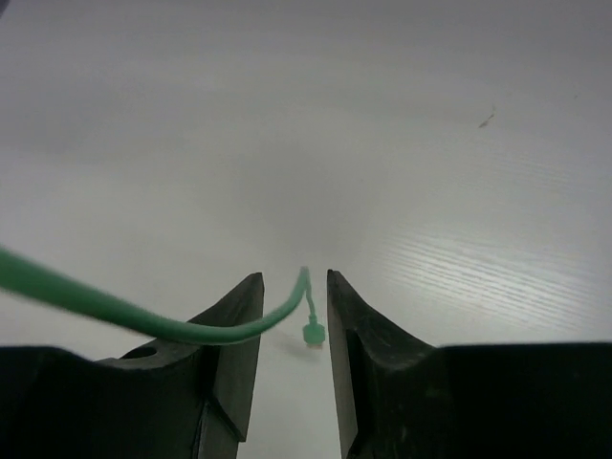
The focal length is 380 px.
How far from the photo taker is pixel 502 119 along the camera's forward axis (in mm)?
342

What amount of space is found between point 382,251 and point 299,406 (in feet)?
0.479

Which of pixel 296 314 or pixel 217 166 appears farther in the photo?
pixel 217 166

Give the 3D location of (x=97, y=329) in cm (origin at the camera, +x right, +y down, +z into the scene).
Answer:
(-20.2, 9.3, 35.9)

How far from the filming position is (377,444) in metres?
0.061

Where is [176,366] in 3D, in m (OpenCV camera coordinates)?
(-0.022, 0.022, 0.062)

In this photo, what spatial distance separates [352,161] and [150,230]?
0.694ft

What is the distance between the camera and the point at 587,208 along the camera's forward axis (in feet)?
1.004

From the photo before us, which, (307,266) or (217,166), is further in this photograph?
(217,166)

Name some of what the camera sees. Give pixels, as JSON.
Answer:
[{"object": "cord", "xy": [144, 320]}]

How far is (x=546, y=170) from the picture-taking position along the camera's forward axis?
1.053 feet

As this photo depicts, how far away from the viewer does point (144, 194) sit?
1.287 ft

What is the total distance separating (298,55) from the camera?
405mm

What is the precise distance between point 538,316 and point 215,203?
0.977 feet

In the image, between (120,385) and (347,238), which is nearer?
(120,385)

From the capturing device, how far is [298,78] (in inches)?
15.62

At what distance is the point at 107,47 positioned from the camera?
1.523 feet

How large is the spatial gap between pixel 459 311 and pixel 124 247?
0.319 m
